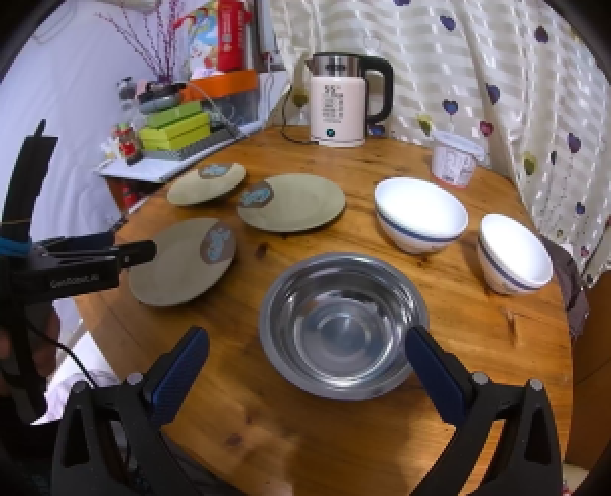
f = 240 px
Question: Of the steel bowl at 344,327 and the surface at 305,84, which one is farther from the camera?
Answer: Between the steel bowl at 344,327 and the surface at 305,84, the one that lies farther from the camera is the surface at 305,84.

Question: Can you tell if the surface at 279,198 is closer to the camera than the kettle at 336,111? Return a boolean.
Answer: True

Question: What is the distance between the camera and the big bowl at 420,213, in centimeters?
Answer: The range from the camera to the big bowl at 420,213 is 26.3cm.

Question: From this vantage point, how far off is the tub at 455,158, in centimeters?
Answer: The image puts the tub at 455,158 at a depth of 34.2cm.

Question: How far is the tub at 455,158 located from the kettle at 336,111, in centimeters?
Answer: The real-world distance between the tub at 455,158 and the kettle at 336,111 is approximately 27.8cm.

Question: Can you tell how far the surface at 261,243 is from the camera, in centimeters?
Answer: The camera's distance to the surface at 261,243 comes out to 28.6cm.

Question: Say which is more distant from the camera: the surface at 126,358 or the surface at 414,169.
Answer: Between the surface at 126,358 and the surface at 414,169, the object deeper in the scene is the surface at 414,169.

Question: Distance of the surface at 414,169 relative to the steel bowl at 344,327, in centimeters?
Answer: Between the steel bowl at 344,327 and the surface at 414,169, the distance is 39.6cm.

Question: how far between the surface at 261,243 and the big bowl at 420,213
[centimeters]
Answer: The direct distance between the surface at 261,243 and the big bowl at 420,213 works out to 20.2cm.

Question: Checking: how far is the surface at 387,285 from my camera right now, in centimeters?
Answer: In this image, the depth of the surface at 387,285 is roughly 19.8cm.

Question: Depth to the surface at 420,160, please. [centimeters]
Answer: Looking through the camera, the surface at 420,160 is about 47.0cm away.

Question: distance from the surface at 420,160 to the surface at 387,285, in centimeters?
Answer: Going straight from the surface at 420,160 to the surface at 387,285 covers 42.4cm.

